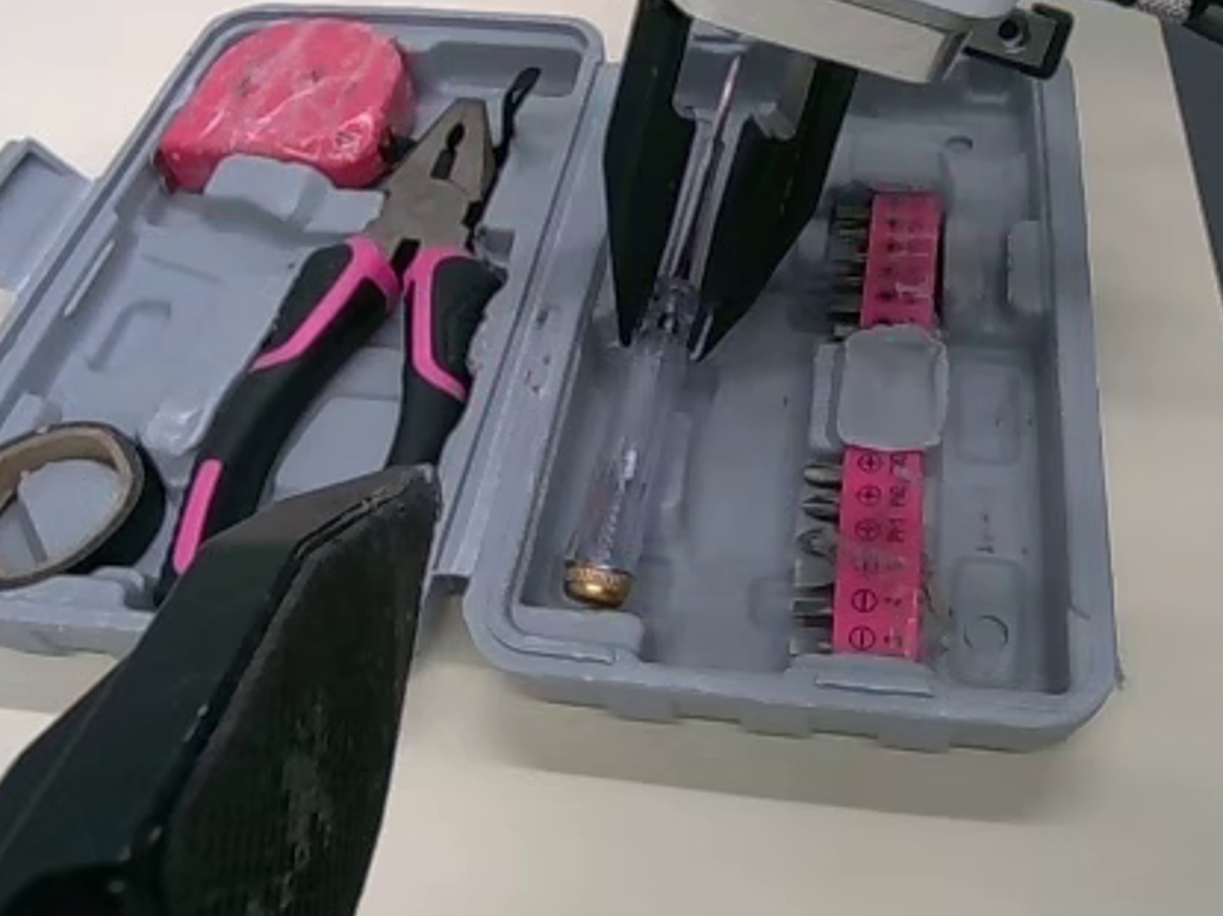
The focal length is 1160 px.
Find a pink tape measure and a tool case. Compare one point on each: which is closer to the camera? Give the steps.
Pink tape measure: at (278, 104), depth: about 31.7 cm
Tool case: at (1003, 272), depth: about 27.8 cm
Depths: 27.8 < 31.7
Closer: tool case
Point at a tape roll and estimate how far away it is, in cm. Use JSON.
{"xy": [36, 502], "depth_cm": 25.3}
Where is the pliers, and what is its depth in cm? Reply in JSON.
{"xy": [369, 328], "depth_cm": 27.9}
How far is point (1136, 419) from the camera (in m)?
0.264
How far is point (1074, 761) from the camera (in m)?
0.215
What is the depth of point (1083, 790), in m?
0.211
